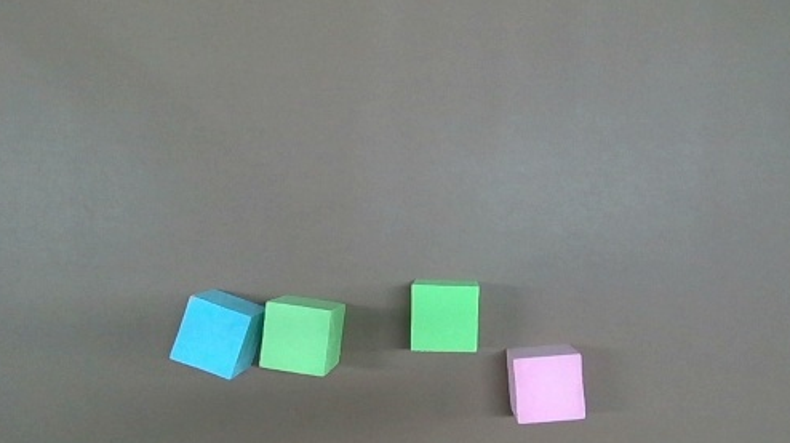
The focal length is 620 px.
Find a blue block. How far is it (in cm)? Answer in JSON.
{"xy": [219, 333], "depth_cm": 55.2}
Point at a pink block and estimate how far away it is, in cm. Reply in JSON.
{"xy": [546, 375], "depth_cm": 55.7}
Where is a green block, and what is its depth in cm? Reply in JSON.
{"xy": [301, 343], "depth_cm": 55.1}
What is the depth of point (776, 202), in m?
0.604
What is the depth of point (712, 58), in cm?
59.4
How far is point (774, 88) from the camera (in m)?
0.596
